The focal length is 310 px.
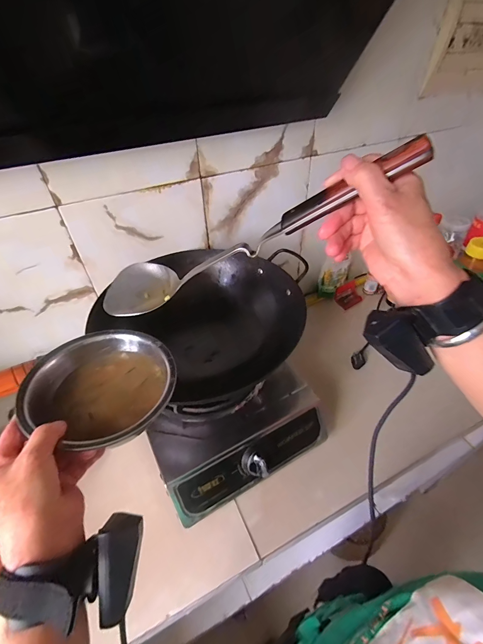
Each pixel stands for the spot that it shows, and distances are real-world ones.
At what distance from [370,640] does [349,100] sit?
1067 mm

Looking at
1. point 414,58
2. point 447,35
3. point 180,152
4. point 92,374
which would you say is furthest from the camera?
point 414,58

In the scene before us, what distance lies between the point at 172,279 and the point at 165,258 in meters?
0.24

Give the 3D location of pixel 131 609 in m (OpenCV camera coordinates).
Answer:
(-0.153, 0.398, 0.424)

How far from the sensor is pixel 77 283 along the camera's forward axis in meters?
0.59

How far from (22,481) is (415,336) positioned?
13.50 inches

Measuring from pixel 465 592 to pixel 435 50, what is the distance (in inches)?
33.90

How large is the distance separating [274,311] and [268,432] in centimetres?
20.6

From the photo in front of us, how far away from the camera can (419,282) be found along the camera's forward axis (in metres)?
0.24

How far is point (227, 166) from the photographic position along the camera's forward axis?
585mm

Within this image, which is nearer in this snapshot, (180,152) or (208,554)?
(208,554)

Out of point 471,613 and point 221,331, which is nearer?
point 471,613

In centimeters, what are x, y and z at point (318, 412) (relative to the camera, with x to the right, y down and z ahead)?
(13.7, 16.1, 54.6)

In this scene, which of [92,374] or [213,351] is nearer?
[92,374]

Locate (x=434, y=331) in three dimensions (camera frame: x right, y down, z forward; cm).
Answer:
(16.7, 0.9, 26.5)

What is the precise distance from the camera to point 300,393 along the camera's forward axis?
22.33 inches

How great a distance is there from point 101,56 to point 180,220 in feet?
1.10

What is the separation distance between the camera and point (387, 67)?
0.72 m

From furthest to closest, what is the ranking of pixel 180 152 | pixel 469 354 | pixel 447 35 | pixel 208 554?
pixel 447 35
pixel 180 152
pixel 208 554
pixel 469 354

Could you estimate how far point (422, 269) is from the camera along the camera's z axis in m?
0.24

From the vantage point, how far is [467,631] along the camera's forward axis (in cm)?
19.5

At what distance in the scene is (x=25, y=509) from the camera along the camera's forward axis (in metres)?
0.23

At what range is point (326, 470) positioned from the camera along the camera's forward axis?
23.83 inches
